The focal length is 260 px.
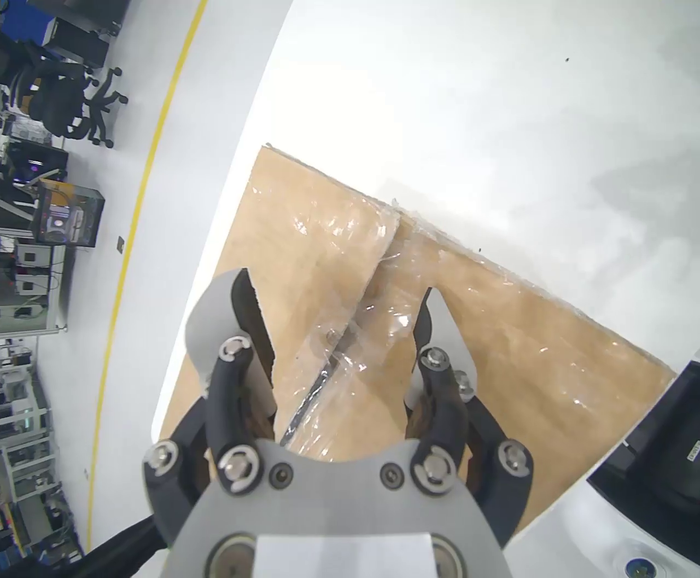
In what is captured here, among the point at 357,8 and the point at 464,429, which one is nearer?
the point at 464,429

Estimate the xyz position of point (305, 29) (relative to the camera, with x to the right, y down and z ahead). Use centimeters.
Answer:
(-5.0, -37.7, 35.5)

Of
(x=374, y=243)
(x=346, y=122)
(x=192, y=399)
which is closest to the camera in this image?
(x=374, y=243)

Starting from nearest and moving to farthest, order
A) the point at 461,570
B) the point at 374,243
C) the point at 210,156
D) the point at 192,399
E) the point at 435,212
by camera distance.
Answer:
1. the point at 461,570
2. the point at 374,243
3. the point at 192,399
4. the point at 435,212
5. the point at 210,156

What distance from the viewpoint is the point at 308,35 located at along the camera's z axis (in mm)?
353

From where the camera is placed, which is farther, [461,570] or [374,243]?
[374,243]

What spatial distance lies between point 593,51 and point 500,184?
144 mm

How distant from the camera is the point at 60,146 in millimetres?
2740

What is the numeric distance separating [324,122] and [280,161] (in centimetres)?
22.5

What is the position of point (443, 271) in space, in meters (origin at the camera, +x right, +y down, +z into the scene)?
(0.050, -0.010, 0.125)

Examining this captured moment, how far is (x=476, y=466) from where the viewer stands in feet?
0.223

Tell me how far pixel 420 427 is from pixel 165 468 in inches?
2.77

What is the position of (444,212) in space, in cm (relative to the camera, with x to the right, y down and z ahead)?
(11.1, -8.4, 27.6)

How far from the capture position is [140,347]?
181.5 centimetres

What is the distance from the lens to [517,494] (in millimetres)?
62

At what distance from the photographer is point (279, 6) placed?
1158mm

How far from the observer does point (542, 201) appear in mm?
230

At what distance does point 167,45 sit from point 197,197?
1243mm

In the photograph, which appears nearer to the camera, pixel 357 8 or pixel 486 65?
pixel 486 65

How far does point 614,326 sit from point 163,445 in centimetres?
29.6

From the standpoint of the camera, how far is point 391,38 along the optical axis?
0.977 ft

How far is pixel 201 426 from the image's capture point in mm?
76

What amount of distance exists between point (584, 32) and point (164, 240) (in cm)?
195.5
